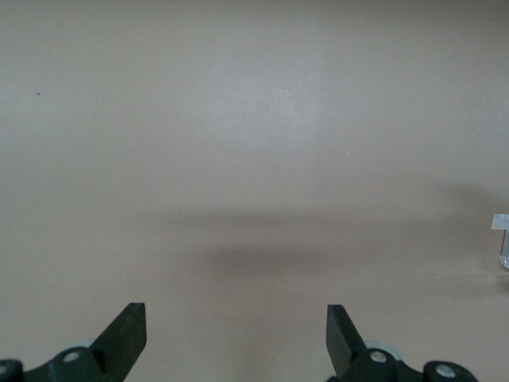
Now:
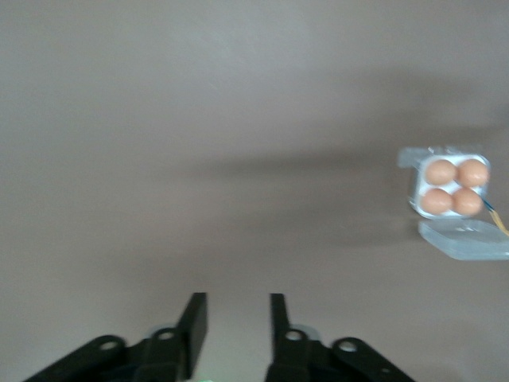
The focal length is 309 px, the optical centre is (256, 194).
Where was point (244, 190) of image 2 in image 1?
[359, 236]
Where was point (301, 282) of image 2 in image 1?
[397, 324]
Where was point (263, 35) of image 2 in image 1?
[392, 115]
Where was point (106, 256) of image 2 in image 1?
[227, 284]
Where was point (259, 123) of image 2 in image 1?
[379, 182]
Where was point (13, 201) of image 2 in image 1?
[160, 228]
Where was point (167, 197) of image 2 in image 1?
[292, 237]
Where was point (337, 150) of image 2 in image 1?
[441, 208]
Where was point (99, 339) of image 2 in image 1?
on the gripper
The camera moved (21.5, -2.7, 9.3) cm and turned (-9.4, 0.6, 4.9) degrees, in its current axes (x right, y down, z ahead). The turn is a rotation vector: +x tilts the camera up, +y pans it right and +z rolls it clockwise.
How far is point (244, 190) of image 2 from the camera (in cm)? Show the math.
Match in image 1: (359, 236)
Lens distortion: small
Corrected for the turn = (359, 236) rotated by (9.4, -0.6, -4.9) degrees = (356, 176)
Shift in x = 356 - 244 = 112 px
Pixels from centre = 356 - 256 = 100 px
Depth = (focal length * move right - pixels from centre * move ahead) / shift = (309 * 21.5 - 100 * 9.3) / 112 = (6643.5 - 930) / 112 = 5713.5 / 112 = 51.0 cm
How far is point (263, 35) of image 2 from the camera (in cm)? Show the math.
Match in image 1: (392, 115)
Lens distortion: small
Corrected for the turn = (392, 115) rotated by (9.4, -0.6, -4.9) degrees = (386, 46)
Shift in x = 386 - 263 = 123 px
Pixels from centre = 386 - 256 = 130 px
Depth = (focal length * move right - pixels from centre * move ahead) / shift = (309 * 21.5 - 130 * 9.3) / 123 = (6643.5 - 1209) / 123 = 5434.5 / 123 = 44.2 cm
